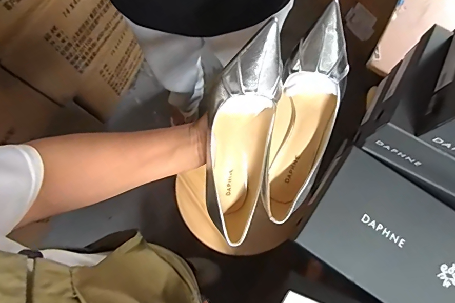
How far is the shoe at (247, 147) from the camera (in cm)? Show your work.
Edge pixels: (274, 18), (228, 245)
True size across the line of sight ≈ 26.7 cm
Apparent size = sqrt((274 - 228)^2 + (245 - 18)^2) = 232 px
Focal length ≈ 350 px
Distance = focal length * true size / apparent size = 350 * 26.7 / 232 = 40.3 cm
